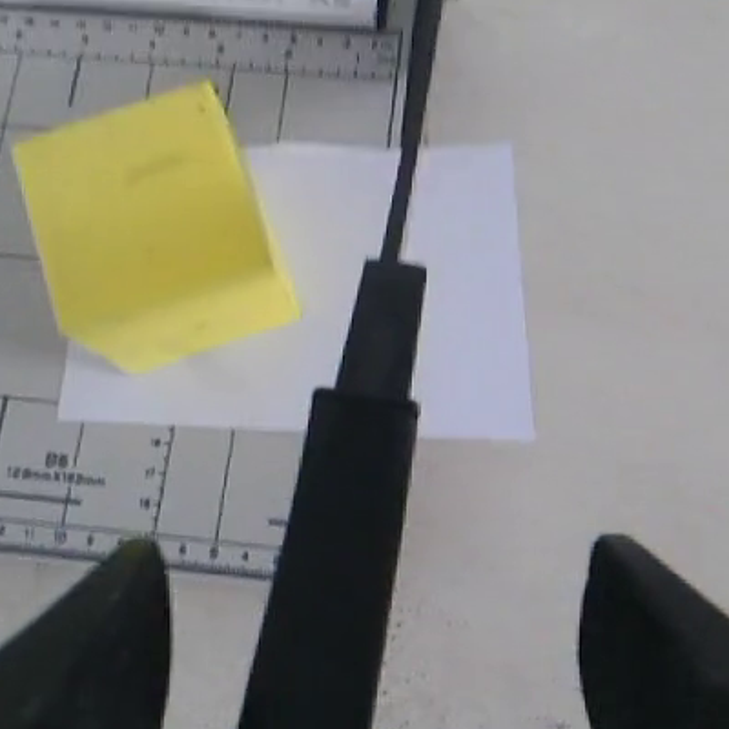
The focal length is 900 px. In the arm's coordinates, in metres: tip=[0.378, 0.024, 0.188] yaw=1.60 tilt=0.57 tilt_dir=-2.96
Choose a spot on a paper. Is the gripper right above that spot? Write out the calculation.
Paper: pixel (465, 310)
Going straight down, the gripper lands at: (422, 572)
Gap right in the picture ≈ 0.016 m
Gap up in the picture ≈ 0.096 m
Picture right, in the arm's axes = (cos(yaw), sin(yaw)) = (cos(1.60), sin(1.60)) = (-0.029, 1.000)
Picture up, in the arm's axes = (-sin(yaw), cos(yaw)) = (-1.000, -0.029)
Move = gap right * picture right + gap up * picture up = 0.016 * (-0.029, 1.000) + 0.096 * (-1.000, -0.029) = (-0.096, 0.013) m
New position = tip + move = (0.378, 0.024) + (-0.096, 0.013) = (0.282, 0.037) m
Length of the move = sqrt((-0.096)^2 + 0.013^2) = 0.097 m
Lined up (within 0.02 m)? 0.097 >= 0.02, so no
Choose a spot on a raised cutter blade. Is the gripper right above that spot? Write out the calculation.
Raised cutter blade: pixel (349, 474)
Going straight down, the gripper lands at: (422, 572)
Gap right in the picture ≈ -0.006 m
Gap up in the picture ≈ 0.018 m
Picture right, in the arm's axes = (cos(yaw), sin(yaw)) = (cos(1.60), sin(1.60)) = (-0.029, 1.000)
Picture up, in the arm's axes = (-sin(yaw), cos(yaw)) = (-1.000, -0.029)
Move = gap right * picture right + gap up * picture up = -0.006 * (-0.029, 1.000) + 0.018 * (-1.000, -0.029) = (-0.018, -0.007) m
New position = tip + move = (0.378, 0.024) + (-0.018, -0.007) = (0.360, 0.017) m
Length of the move = sqrt((-0.018)^2 + (-0.007)^2) = 0.019 m
Lined up (within 0.02 m)? 0.019 < 0.02, so yes
